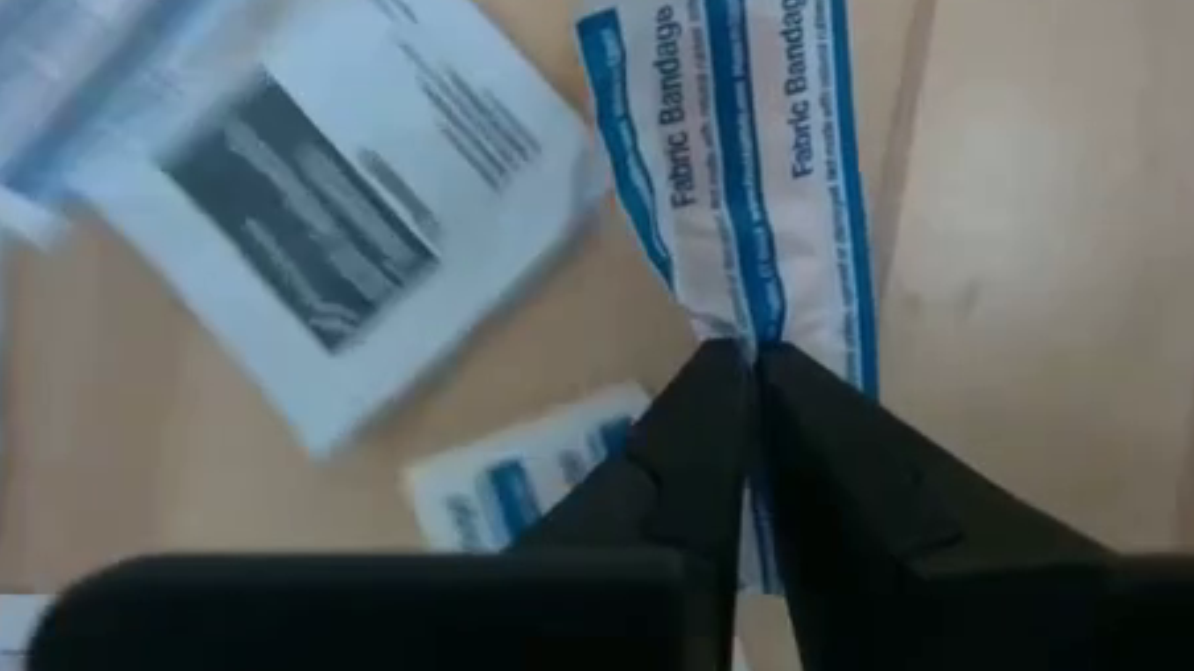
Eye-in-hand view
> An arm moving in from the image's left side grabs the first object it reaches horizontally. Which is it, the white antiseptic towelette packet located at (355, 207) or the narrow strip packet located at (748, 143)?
the white antiseptic towelette packet
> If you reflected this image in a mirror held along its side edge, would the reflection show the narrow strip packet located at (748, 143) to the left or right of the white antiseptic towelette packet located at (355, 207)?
left
